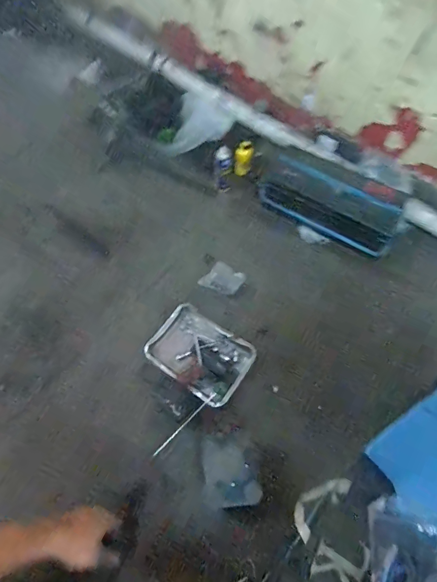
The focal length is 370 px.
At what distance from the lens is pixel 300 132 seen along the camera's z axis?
1612 mm

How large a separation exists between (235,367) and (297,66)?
1.208 meters

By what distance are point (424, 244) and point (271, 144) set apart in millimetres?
767

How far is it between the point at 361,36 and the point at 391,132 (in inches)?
13.67

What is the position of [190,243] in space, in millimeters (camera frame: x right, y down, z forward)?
(-113, -190, 1496)

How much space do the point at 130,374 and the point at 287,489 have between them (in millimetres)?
599

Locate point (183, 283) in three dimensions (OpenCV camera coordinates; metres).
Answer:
(-0.134, -0.029, 1.424)

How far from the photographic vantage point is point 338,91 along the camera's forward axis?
1.439 m

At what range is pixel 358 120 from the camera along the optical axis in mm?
1450

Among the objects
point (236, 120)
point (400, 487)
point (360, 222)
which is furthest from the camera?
point (236, 120)

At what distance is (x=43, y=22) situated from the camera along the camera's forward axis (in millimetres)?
1914

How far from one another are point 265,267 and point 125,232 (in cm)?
56.8

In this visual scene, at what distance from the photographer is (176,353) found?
1297 mm

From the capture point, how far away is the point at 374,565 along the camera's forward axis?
2.218 ft

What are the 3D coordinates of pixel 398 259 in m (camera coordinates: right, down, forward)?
(0.762, -0.134, 1.566)

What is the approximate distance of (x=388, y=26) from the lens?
1.229m

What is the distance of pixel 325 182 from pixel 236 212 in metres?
0.372

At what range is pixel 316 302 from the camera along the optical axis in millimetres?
1417

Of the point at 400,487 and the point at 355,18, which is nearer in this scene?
the point at 400,487

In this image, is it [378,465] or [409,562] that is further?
[378,465]

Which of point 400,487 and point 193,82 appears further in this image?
point 193,82

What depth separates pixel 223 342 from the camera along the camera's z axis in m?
1.340

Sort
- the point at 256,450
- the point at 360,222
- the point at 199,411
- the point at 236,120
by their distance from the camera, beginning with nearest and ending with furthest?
1. the point at 256,450
2. the point at 199,411
3. the point at 360,222
4. the point at 236,120
